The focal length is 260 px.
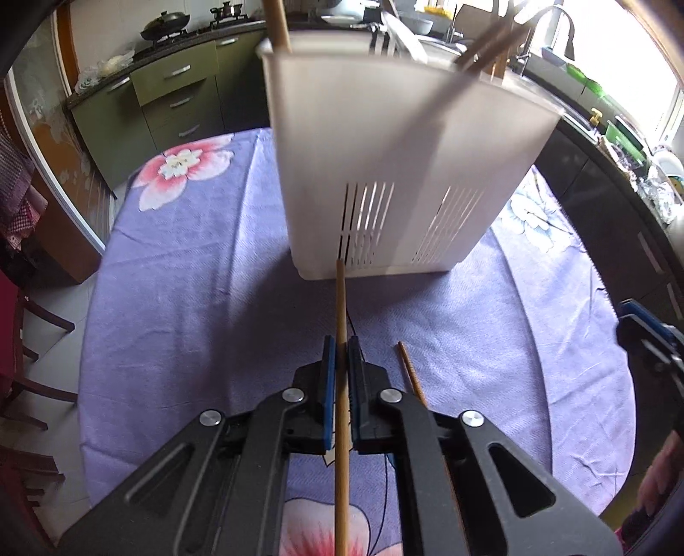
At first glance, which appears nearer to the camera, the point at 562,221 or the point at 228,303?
the point at 228,303

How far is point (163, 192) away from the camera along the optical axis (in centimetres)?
24.6

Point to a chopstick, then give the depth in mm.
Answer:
(341, 308), 137 mm

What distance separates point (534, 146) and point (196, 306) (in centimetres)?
24.4

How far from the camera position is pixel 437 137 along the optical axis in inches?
3.69

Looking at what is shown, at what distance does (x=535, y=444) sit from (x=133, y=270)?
387mm

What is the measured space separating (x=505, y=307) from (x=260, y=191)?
0.26 metres

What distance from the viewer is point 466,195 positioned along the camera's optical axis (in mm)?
127

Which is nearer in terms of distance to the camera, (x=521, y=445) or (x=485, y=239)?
(x=521, y=445)

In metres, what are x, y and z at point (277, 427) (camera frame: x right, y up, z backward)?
(-0.018, -0.042, -0.065)

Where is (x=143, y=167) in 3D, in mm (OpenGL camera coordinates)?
(-283, 163, -275)

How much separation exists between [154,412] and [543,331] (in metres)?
0.33

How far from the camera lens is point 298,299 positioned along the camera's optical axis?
0.19 m

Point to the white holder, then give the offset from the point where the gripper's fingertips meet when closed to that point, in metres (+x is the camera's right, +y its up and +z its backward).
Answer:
(402, 171), offset (0.029, 0.084, 0.020)

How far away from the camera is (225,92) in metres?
1.20

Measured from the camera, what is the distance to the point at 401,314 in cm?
19.0

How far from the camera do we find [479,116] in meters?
0.08

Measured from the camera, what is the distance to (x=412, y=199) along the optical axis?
0.13 m
